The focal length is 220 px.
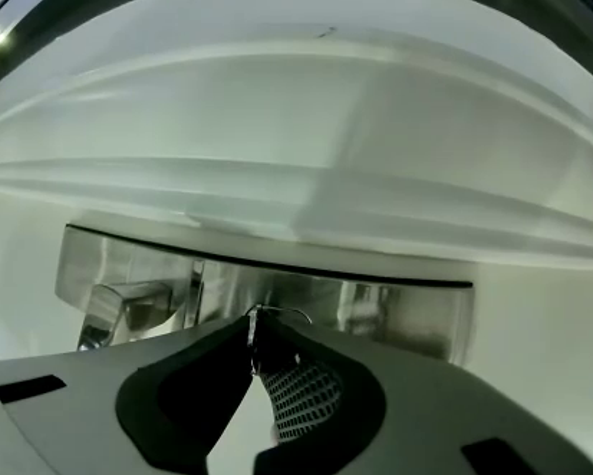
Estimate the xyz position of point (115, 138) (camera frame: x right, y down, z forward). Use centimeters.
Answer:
(-11.5, -6.3, 10.0)

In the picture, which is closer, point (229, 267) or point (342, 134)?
point (342, 134)

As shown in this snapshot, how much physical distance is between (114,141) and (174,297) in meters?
0.112

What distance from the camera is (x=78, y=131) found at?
9.7 cm

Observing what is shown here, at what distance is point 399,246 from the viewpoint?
4.64 inches

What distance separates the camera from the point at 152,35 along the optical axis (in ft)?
0.343

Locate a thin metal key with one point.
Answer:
(253, 326)

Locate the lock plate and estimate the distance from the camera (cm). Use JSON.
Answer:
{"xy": [376, 299], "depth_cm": 12.4}

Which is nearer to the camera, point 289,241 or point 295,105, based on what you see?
point 295,105

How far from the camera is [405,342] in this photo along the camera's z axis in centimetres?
12.4

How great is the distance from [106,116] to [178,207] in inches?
3.41

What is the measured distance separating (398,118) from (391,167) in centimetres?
2.6

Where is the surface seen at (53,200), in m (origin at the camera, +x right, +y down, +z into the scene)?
(-0.222, -0.029, 0.122)

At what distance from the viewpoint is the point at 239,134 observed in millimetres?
101

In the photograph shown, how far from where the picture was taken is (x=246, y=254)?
0.124 m

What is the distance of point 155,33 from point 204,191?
0.151 meters

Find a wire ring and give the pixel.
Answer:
(285,312)

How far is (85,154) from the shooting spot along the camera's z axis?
0.333ft

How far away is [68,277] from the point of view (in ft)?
0.408
